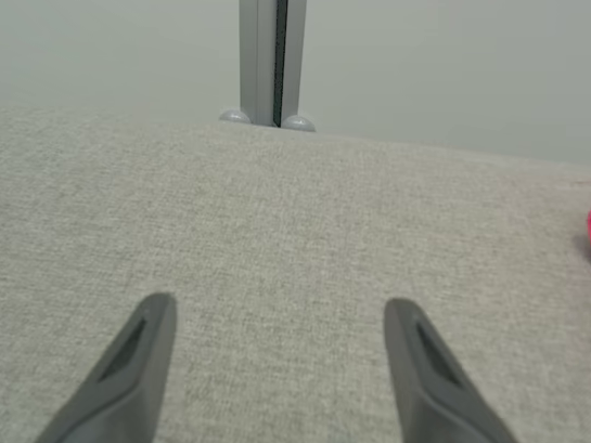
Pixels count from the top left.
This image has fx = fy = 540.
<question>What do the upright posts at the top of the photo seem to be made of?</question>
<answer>Metal</answer>
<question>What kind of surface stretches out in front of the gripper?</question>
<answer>A speckled grey, fabric-like surface</answer>
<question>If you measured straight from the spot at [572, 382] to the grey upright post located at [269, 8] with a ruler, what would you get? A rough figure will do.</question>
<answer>Around 48cm.</answer>
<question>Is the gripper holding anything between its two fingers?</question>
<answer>No, nothing</answer>
